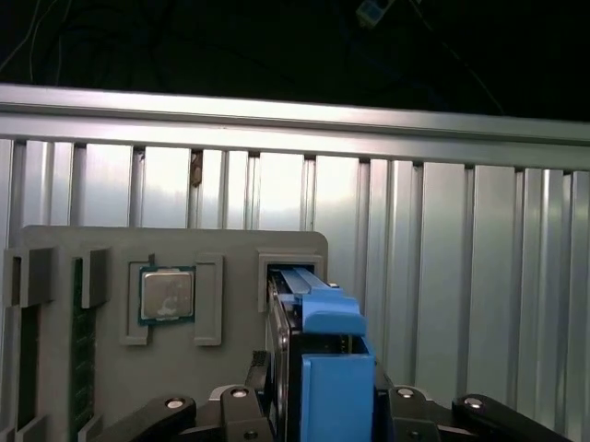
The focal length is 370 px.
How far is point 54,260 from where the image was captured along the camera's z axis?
239 mm

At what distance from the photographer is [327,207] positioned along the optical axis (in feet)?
0.86

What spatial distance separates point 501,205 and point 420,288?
87 mm

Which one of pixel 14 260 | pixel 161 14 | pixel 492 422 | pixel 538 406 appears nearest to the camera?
pixel 492 422

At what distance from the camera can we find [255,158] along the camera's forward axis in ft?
0.86

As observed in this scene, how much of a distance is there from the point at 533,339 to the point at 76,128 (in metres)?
0.37

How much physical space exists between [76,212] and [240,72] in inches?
35.84

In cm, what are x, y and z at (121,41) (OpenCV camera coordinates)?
(-49.6, -52.6, 102.9)

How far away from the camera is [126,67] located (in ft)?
3.37

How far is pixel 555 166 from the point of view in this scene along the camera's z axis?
0.27 meters

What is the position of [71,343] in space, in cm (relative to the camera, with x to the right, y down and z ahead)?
(-13.4, 7.1, 21.6)

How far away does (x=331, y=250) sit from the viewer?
10.32 inches

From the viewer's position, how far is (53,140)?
25.1 cm

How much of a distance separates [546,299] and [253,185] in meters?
0.24

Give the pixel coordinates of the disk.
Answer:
(327, 322)

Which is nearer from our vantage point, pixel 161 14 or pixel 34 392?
pixel 34 392

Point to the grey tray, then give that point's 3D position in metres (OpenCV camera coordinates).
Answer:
(231, 243), at (-0.043, 0.012, 0.249)

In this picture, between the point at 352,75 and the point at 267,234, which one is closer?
the point at 267,234

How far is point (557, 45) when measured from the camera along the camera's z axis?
1127mm
